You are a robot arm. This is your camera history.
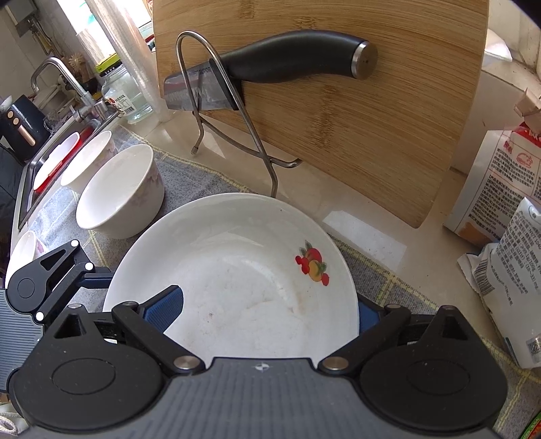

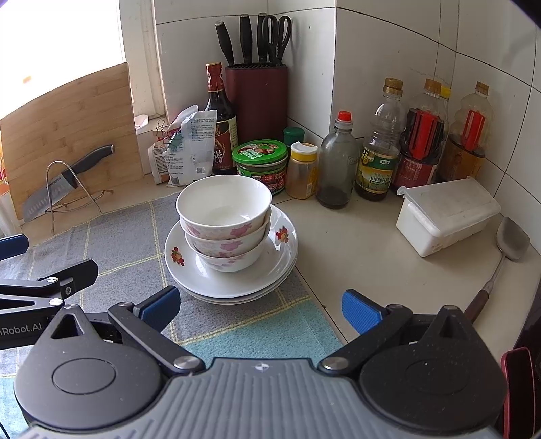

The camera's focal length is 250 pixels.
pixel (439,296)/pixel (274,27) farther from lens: Pixel (274,27)
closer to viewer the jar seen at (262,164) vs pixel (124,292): Pixel (124,292)
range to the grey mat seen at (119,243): 0.397 metres
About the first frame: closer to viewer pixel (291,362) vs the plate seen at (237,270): Pixel (291,362)
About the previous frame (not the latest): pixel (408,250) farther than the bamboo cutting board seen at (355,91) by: 0.055 metres
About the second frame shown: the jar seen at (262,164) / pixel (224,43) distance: 0.268 metres
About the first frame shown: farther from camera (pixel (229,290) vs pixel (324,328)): Pixel (229,290)
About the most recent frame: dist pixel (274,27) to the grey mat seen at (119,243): 0.494 metres
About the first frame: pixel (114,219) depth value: 0.197 metres
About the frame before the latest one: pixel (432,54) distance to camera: 0.067 metres
